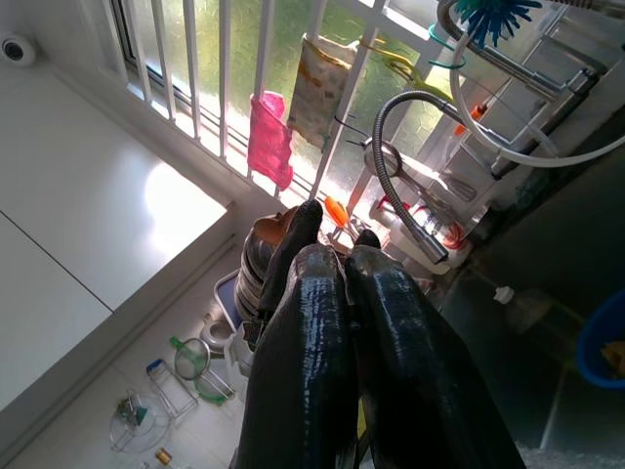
Q1. Where along the depth axis is the surface at (250, 168), counting from the camera?
A1. 41.3 inches

Q2. Where along the depth axis is the surface at (115, 283), counting from the camera?
A2. 40.8 inches

Q3. Where along the depth axis is the surface at (473, 37), counting from the camera?
A3. 13.4 inches

Q4. Where along the depth axis is the surface at (522, 199), counting from the camera?
A4. 21.9 inches

